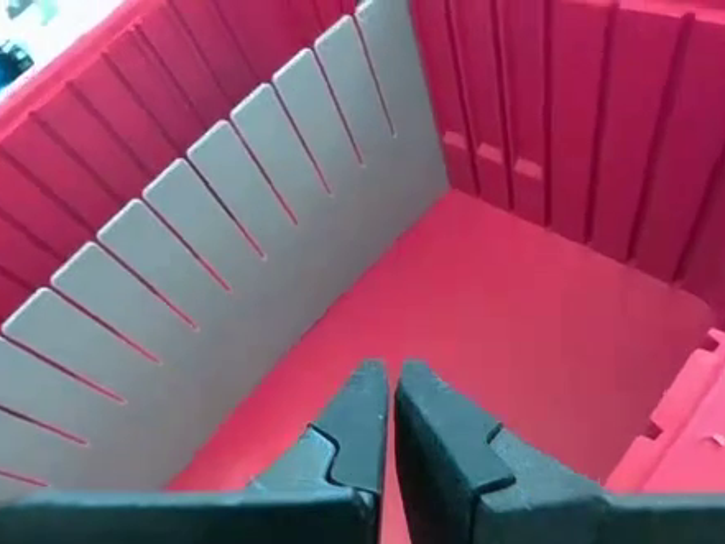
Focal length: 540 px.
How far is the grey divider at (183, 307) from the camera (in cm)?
33.2
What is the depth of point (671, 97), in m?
0.250
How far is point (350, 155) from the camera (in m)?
0.364
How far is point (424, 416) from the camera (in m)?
0.079
